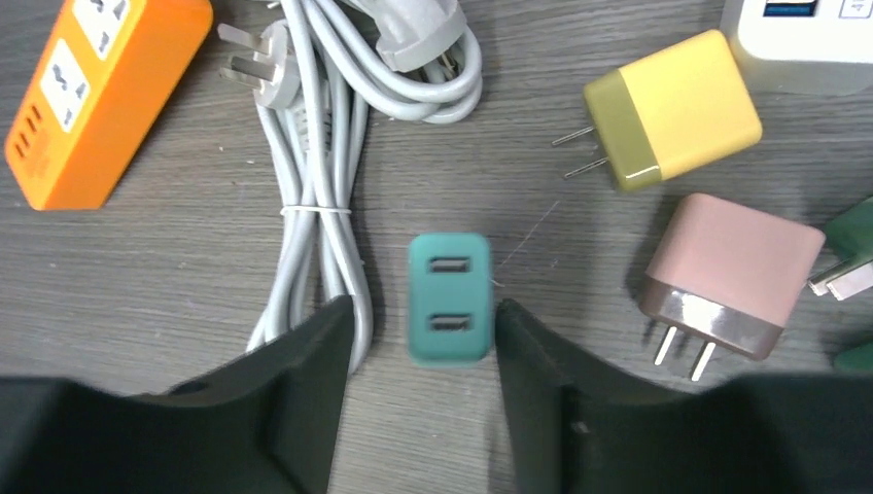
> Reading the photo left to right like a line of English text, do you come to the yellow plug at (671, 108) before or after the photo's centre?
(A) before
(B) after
B
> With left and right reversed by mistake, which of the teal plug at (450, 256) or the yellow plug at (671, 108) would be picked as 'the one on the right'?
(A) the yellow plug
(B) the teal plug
B
